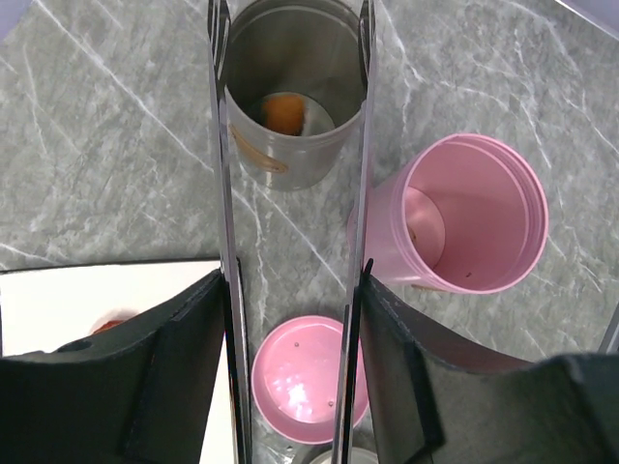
Estimate the left/right move needed to align the gripper with the grey metal cylindrical cup at (291, 169).
1.0 cm left.
how much distance between gripper fingers and the pink round lid
Roughly 25.0 cm.
Are my finger tips less than 20 cm off from the pink plastic cup at (387, 243)? Yes or no?
Yes.
Still short of the grey metal cylindrical cup at (291, 169) after the jaws advance 9 cm straight ahead? Yes or no?
Yes.
